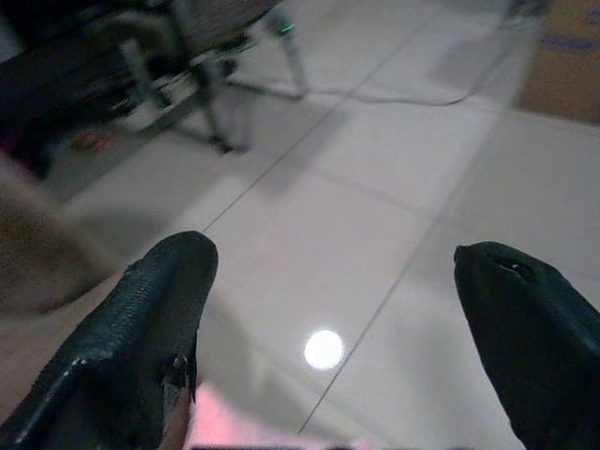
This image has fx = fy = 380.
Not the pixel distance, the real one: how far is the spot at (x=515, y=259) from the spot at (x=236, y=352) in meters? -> 0.858 m
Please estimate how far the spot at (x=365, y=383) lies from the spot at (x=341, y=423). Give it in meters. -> 0.089 m
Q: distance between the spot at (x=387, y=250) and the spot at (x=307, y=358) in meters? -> 0.335 m
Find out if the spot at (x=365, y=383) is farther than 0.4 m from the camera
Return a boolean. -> true
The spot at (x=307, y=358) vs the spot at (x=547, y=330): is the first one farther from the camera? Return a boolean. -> true
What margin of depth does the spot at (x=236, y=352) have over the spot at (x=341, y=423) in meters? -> 0.118 m
